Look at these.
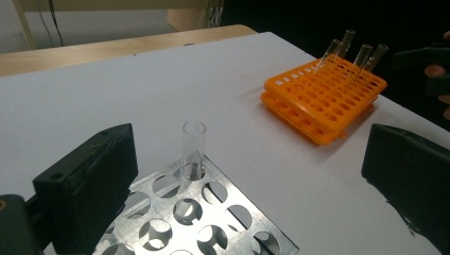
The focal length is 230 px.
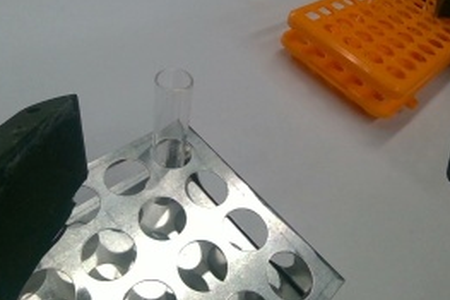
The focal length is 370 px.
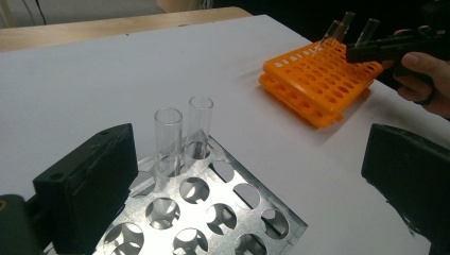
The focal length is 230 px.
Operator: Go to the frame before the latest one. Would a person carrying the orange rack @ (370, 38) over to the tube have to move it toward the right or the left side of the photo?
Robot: left
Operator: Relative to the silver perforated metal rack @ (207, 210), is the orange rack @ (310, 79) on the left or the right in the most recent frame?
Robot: right
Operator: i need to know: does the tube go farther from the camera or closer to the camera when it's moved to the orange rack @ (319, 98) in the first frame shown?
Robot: farther
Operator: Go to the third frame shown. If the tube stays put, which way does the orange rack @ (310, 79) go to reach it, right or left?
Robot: left
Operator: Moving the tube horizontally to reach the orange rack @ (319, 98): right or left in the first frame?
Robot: right
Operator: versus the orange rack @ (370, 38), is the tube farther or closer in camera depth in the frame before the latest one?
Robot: closer
